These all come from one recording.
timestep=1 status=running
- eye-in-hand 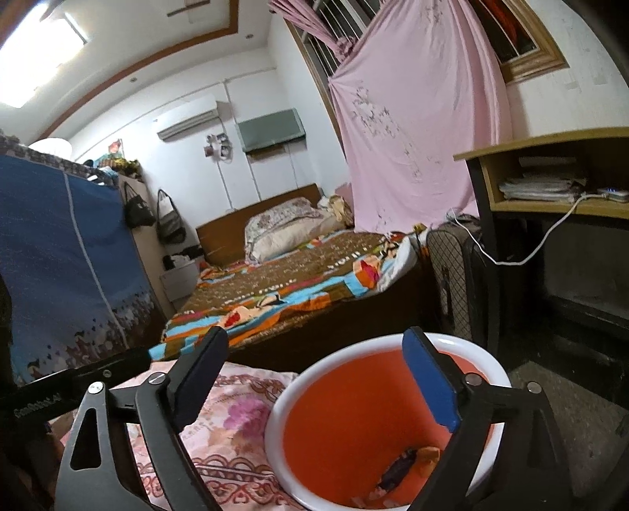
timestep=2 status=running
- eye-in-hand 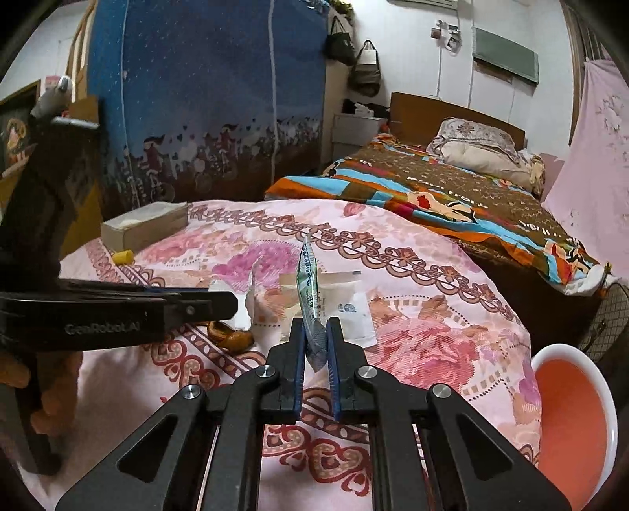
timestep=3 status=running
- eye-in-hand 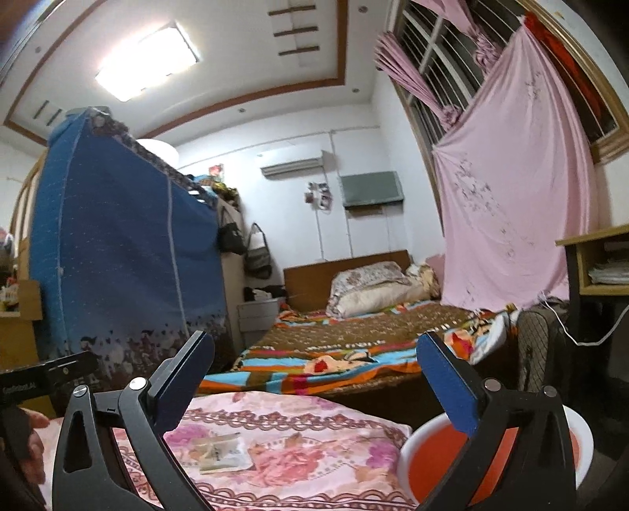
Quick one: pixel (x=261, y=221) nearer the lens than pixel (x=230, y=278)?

no

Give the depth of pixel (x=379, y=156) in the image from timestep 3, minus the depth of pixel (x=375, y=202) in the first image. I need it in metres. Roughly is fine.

1.2m

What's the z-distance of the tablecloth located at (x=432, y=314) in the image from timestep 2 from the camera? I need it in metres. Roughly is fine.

~0.2m

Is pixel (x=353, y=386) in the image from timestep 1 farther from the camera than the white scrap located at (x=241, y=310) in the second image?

yes

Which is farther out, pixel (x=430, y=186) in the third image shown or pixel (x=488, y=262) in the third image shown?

pixel (x=430, y=186) in the third image shown

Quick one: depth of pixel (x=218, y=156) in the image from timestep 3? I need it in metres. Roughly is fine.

~3.0m

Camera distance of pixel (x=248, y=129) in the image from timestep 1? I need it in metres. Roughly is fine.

~2.4m

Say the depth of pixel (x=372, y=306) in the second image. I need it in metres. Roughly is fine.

~0.2m

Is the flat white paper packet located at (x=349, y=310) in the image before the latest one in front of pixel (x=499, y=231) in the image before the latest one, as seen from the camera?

yes

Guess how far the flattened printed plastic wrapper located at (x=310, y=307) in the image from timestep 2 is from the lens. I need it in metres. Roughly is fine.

~0.1m

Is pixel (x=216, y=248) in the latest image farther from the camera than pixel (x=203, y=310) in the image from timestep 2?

yes

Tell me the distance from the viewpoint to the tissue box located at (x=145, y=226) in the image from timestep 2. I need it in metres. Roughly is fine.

~0.3m

